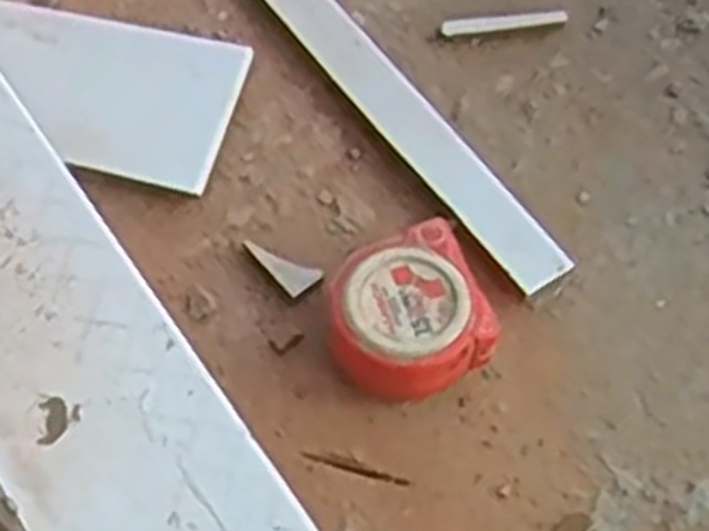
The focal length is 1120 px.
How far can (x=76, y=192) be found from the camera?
1.868 feet

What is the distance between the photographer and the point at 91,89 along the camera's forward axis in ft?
2.037

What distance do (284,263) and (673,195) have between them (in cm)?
20.9

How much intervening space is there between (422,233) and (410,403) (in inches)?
3.29

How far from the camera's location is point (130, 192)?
0.606 m

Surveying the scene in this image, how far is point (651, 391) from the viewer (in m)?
0.550

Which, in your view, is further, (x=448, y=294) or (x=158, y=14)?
(x=158, y=14)

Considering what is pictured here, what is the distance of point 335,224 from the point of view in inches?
23.45

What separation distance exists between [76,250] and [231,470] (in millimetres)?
140

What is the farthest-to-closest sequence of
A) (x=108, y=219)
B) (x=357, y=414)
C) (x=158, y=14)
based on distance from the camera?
(x=158, y=14) > (x=108, y=219) > (x=357, y=414)

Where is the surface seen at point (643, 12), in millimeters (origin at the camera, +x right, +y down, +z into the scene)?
(166, -146, 658)

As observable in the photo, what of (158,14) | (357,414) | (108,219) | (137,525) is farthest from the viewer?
(158,14)

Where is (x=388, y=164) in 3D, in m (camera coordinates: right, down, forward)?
(0.018, -0.055, 0.610)

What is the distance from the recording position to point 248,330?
0.568 m

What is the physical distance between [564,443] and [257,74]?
0.881 ft

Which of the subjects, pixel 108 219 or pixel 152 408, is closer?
pixel 152 408

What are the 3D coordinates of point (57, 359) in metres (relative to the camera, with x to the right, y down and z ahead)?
(-0.143, 0.045, 0.529)

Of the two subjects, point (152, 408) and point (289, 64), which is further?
point (289, 64)

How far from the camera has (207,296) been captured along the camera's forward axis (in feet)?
1.894

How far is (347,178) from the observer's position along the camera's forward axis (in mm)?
609

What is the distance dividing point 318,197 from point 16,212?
0.524 feet

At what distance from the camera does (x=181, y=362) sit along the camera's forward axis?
53.0 cm

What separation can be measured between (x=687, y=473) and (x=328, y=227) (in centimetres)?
21.5
